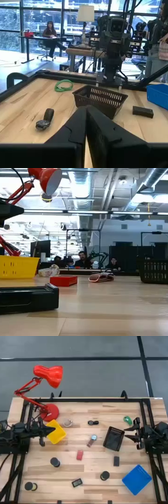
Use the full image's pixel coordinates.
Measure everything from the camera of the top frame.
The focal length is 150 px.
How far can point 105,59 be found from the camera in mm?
701

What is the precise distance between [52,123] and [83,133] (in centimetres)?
36.9

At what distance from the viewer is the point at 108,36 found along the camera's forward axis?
1.735ft

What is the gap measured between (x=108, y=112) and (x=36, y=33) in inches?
171.87

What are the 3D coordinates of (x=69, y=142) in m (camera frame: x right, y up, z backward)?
(-0.006, -0.023, -0.058)

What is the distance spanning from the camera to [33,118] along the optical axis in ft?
1.40

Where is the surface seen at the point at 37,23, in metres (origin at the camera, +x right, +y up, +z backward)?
(-1.322, 1.715, -4.204)

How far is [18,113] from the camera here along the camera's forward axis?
43.7 cm

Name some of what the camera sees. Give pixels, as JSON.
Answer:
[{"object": "black tray", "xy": [100, 100]}]

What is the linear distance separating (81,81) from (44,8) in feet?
13.26

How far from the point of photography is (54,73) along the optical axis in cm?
82.1

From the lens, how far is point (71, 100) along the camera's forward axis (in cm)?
56.1

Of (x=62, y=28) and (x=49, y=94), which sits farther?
(x=62, y=28)

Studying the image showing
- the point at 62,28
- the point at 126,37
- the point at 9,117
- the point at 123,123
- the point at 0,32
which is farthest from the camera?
the point at 0,32

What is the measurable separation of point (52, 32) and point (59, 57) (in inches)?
29.19

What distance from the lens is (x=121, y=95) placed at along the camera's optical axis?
522 mm

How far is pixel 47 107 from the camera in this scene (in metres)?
0.49

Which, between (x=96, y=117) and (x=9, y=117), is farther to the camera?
(x=9, y=117)
